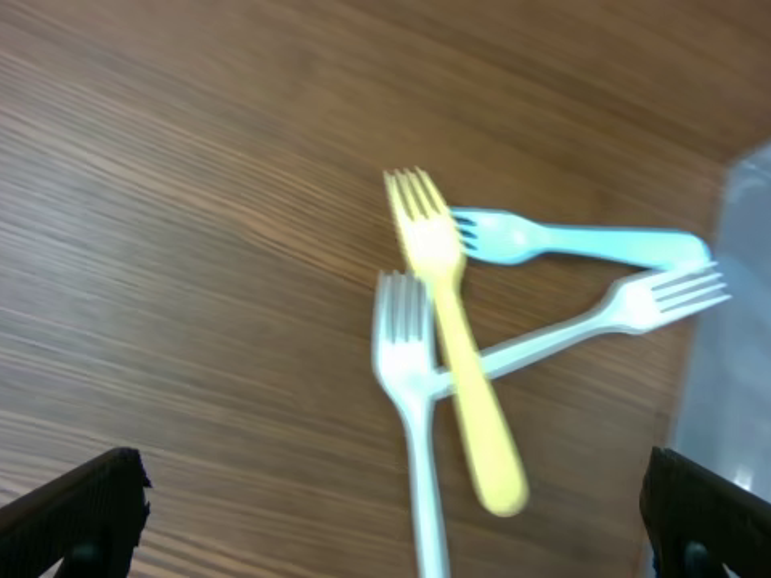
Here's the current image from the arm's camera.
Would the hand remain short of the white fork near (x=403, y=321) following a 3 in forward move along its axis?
Yes.
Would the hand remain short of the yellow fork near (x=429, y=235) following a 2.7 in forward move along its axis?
Yes.
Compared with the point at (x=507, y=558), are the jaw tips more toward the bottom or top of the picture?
Top.
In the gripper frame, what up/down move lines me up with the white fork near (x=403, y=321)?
Down by 4.6 cm.
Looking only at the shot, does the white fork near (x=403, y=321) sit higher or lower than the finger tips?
Higher.
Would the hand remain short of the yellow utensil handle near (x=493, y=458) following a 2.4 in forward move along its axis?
Yes.
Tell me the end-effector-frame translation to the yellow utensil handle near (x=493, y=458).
Right by 4.3 cm, down by 9.4 cm, forward by 10.2 cm.
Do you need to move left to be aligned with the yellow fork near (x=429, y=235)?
No.
